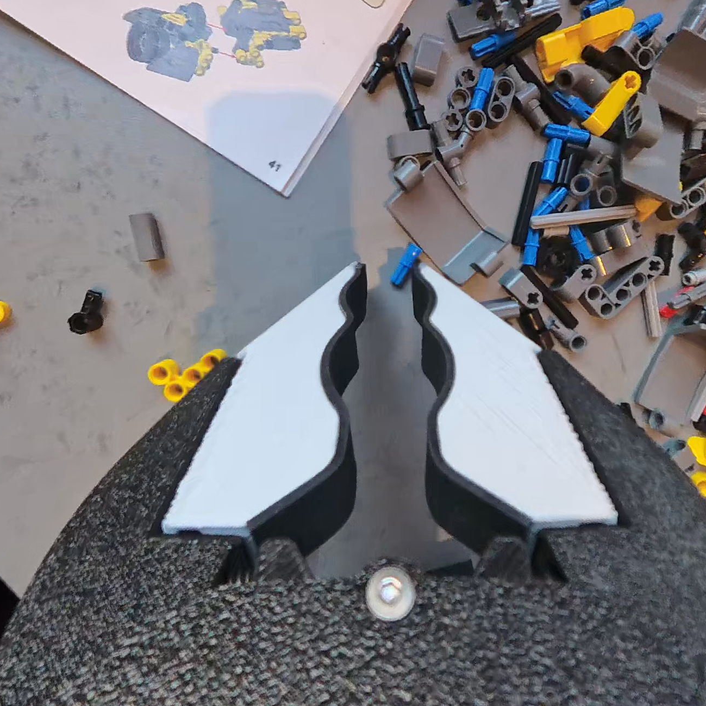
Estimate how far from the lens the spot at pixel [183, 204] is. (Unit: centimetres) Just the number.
15.7
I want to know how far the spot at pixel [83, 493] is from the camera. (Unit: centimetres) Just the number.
17.9
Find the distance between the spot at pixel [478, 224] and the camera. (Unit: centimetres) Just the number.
15.5
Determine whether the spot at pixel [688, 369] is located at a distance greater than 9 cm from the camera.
Yes
